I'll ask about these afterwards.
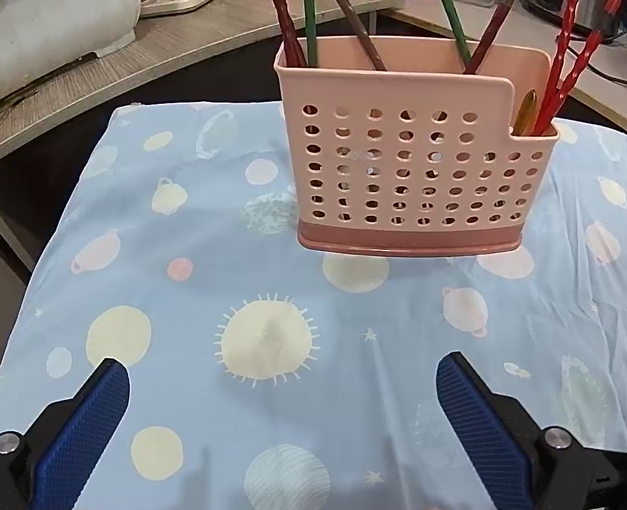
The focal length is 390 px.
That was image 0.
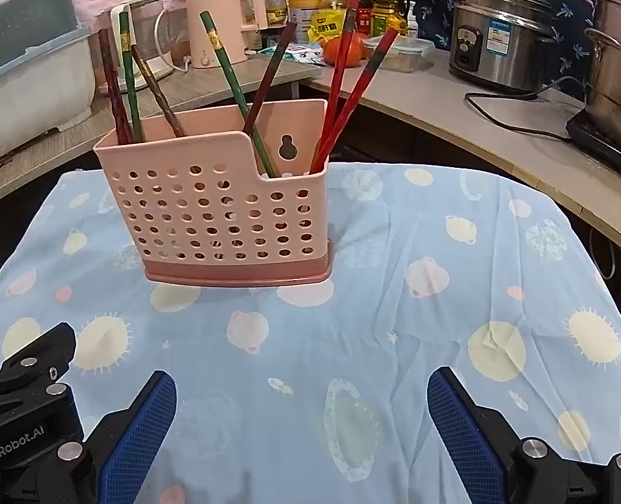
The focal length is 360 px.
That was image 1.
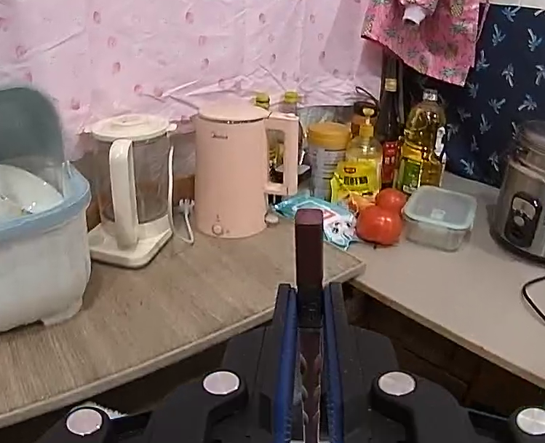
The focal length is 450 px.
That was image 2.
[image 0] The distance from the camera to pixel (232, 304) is 0.28 m.
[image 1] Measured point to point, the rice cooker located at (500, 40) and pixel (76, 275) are 0.87 m apart.
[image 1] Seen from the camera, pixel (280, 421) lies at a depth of 0.23 m.
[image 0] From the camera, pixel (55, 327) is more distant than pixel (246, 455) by 0.05 m.
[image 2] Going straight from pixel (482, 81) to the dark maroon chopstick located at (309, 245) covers 1.19 m.
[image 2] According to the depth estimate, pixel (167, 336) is 0.59 m from the camera.
